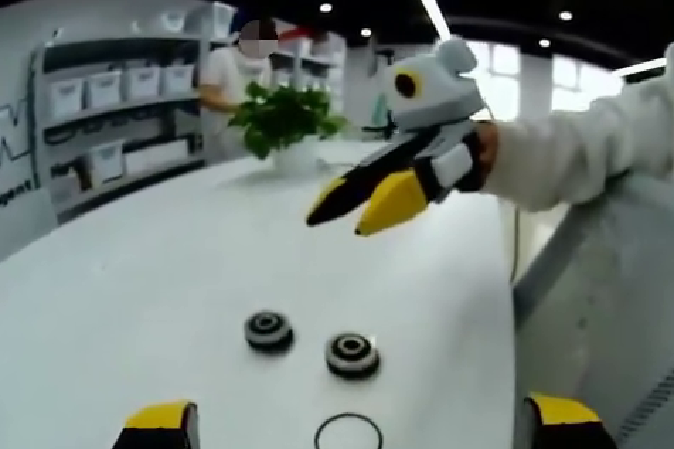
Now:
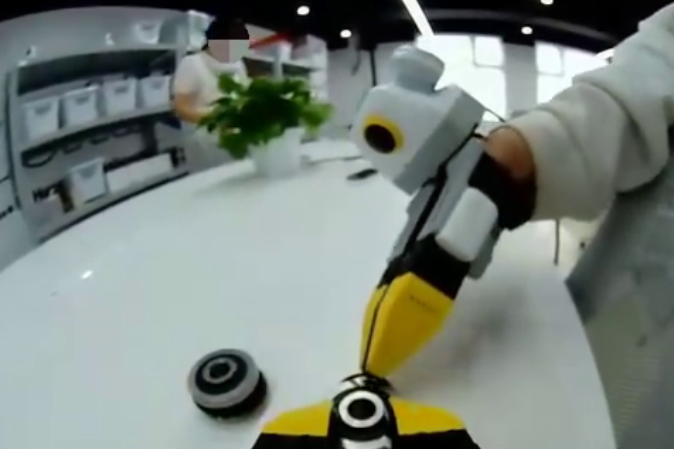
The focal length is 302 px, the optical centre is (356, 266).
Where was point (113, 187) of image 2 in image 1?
[131, 169]
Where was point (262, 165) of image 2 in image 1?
[282, 167]
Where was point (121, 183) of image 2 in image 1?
[138, 166]
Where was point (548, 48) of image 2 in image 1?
[565, 62]
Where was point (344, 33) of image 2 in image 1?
[365, 32]
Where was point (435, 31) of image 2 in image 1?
[454, 36]
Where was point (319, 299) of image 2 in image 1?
[328, 284]
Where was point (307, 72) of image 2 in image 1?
[326, 69]
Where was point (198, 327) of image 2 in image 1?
[242, 298]
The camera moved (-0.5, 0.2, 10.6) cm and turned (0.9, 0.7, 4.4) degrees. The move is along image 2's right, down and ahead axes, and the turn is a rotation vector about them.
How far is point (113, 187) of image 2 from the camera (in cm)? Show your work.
In image 1: (131, 169)
Lens distortion: too large to triangulate
Depth by eye ≈ 170.2 cm
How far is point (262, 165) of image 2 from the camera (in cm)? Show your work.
In image 1: (282, 167)
Lens distortion: too large to triangulate
Depth by eye ≈ 76.5 cm
